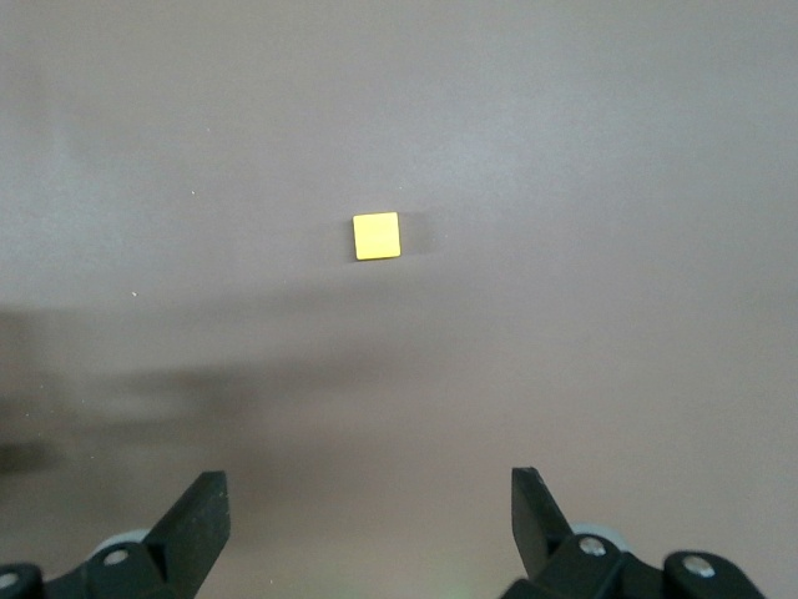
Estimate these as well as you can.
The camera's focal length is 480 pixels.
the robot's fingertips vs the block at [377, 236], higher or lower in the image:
lower
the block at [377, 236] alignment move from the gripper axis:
left 14 mm / up 88 mm
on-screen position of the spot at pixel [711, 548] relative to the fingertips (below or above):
below
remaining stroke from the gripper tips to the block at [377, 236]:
403 mm
